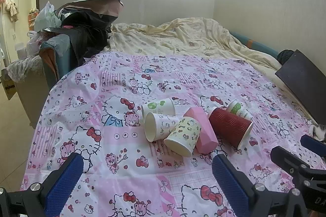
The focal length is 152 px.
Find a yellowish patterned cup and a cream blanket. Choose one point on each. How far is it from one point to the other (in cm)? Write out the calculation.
Yellowish patterned cup: pixel (184, 136), depth ≈ 29.8 cm
Cream blanket: pixel (183, 37), depth ≈ 128.6 cm
Offset across the image ≈ 79.5 cm
Depth offset = 128.6 - 29.8 = 98.8 cm
Straight-line distance = √(offset across the image² + depth offset²) = √(79.5² + 98.8²) = 126.8 cm
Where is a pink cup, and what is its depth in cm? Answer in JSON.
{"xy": [206, 134], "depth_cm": 33.3}
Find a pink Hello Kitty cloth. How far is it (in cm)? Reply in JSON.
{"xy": [136, 189], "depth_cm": 26.4}
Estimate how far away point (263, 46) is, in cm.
90.1
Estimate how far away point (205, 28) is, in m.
1.354
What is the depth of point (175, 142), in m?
0.293
